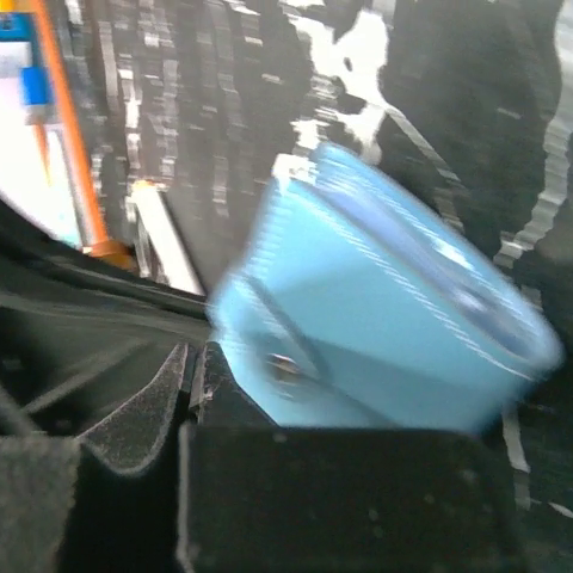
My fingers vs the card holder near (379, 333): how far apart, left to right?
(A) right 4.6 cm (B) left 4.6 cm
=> A
